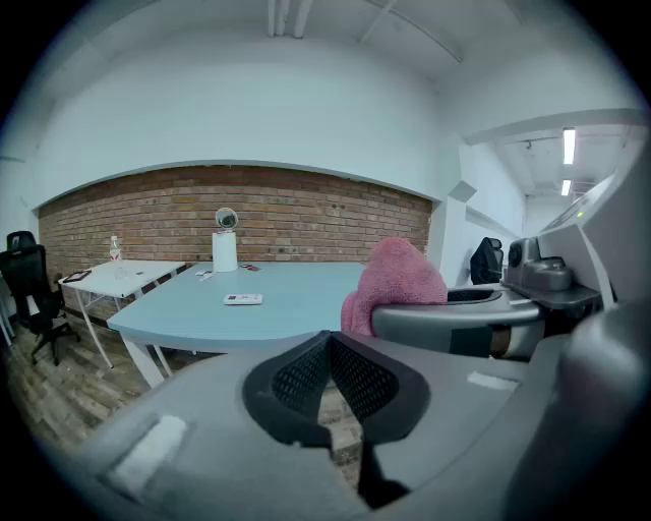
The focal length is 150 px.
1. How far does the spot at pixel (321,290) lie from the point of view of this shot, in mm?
About 647 mm
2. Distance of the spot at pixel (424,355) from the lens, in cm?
About 6.3 cm
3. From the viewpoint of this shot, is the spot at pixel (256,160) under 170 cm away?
Yep
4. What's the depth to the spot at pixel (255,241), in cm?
About 100.9 cm
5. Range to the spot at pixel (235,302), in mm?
About 447 mm
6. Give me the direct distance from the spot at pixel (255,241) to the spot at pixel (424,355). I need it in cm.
About 111.4 cm
